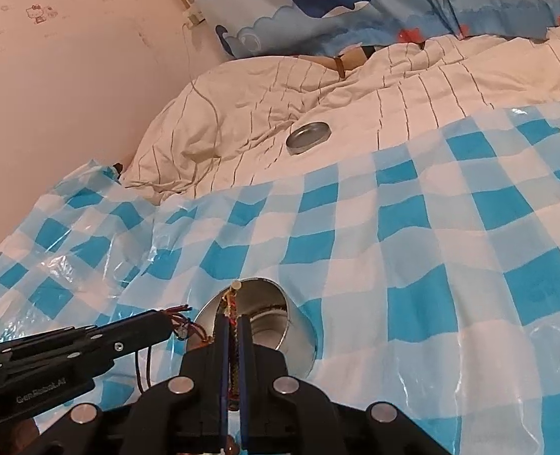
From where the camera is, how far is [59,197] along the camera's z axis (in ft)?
1.653

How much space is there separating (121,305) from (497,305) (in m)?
0.400

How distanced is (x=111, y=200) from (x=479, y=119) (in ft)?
2.156

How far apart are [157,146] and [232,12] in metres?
0.559

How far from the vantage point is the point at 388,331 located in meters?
0.211

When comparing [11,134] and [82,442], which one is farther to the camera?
[11,134]

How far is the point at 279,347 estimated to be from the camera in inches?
7.90

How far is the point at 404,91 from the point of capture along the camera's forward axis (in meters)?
0.597

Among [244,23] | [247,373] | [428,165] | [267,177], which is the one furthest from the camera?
[244,23]

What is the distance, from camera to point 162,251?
42.9cm

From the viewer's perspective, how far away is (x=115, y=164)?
0.914 metres

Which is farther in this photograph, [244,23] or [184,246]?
[244,23]

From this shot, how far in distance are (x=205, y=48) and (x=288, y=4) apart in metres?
0.399

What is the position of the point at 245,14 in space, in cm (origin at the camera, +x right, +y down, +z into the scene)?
(-8.5, -72.0, 86.4)

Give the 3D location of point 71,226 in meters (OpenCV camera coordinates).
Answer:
(-0.386, -0.008, 0.487)

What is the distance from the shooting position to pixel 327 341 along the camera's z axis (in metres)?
0.240

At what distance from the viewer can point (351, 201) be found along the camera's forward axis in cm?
38.9

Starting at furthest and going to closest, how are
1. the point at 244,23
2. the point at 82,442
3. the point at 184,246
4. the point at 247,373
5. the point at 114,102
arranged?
the point at 114,102 > the point at 244,23 > the point at 184,246 > the point at 247,373 > the point at 82,442

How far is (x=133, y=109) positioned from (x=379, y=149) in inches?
38.11

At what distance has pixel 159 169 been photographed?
735 millimetres

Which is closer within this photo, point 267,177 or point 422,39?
point 267,177

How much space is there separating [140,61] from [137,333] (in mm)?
1291

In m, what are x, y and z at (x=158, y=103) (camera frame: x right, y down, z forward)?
(-0.480, -0.522, 1.138)
